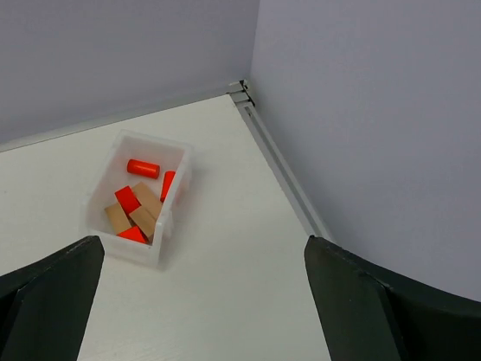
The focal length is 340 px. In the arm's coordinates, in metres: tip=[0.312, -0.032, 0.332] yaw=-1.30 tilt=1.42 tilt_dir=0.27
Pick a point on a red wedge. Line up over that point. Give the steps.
Red wedge: pixel (133, 235)
Going straight down, the gripper lands at: (206, 352)
Gap right in the picture ≈ -0.103 m
Gap up in the picture ≈ 0.151 m
Picture right, in the arm's axes = (cos(yaw), sin(yaw)) = (cos(-1.30), sin(-1.30)) = (0.267, -0.964)
Picture up, in the arm's axes = (-sin(yaw), cos(yaw)) = (0.964, 0.267)
Move = gap right · picture right + gap up · picture up = -0.103 · (0.267, -0.964) + 0.151 · (0.964, 0.267) = (0.118, 0.140) m
New position = tip + move = (0.312, -0.032) + (0.118, 0.140) = (0.430, 0.108) m
Distance to move = √(0.118² + 0.140²) = 0.183 m
Lined up to begin with (within 0.02 m)? 0.183 ≥ 0.02, so no
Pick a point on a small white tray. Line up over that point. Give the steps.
Small white tray: pixel (124, 250)
Going straight down, the gripper lands at: (206, 352)
Gap right in the picture ≈ -0.118 m
Gap up in the picture ≈ 0.133 m
Picture right, in the arm's axes = (cos(yaw), sin(yaw)) = (cos(-1.30), sin(-1.30)) = (0.267, -0.964)
Picture up, in the arm's axes = (-sin(yaw), cos(yaw)) = (0.964, 0.267)
Move = gap right · picture right + gap up · picture up = -0.118 · (0.267, -0.964) + 0.133 · (0.964, 0.267) = (0.097, 0.149) m
New position = tip + move = (0.312, -0.032) + (0.097, 0.149) = (0.409, 0.117) m
Distance to move = √(0.097² + 0.149²) = 0.178 m
Lined up to begin with (within 0.02 m)? 0.178 ≥ 0.02, so no
